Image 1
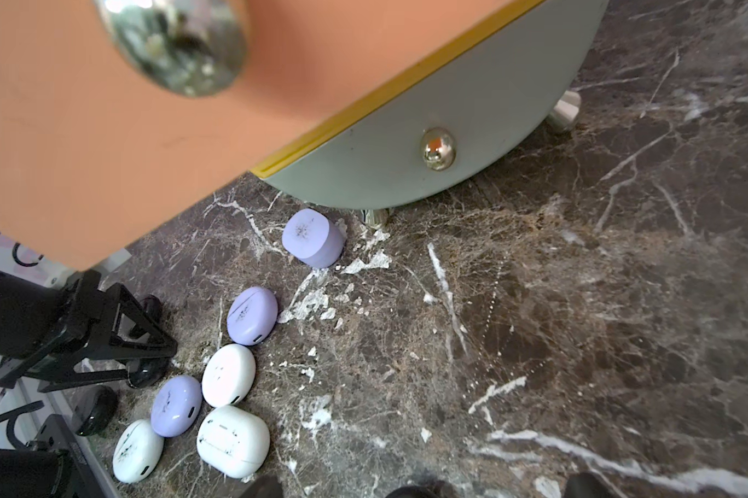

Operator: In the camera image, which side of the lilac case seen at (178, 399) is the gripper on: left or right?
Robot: Right
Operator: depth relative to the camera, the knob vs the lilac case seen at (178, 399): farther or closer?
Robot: Closer
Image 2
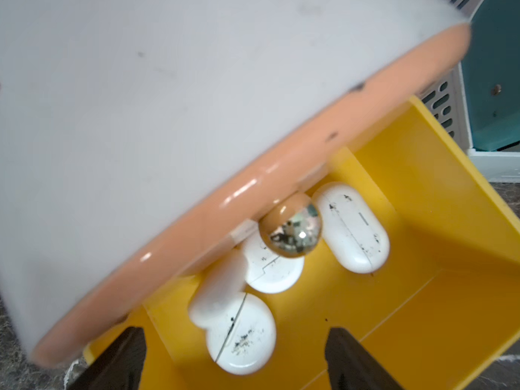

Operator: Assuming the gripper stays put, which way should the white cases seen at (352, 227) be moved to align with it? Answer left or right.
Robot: Left
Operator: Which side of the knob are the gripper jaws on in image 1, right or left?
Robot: Right
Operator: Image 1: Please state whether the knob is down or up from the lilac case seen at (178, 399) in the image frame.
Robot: Up
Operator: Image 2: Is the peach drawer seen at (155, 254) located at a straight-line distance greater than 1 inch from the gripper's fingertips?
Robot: Yes
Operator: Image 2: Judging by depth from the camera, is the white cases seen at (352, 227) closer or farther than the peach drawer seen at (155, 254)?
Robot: Farther
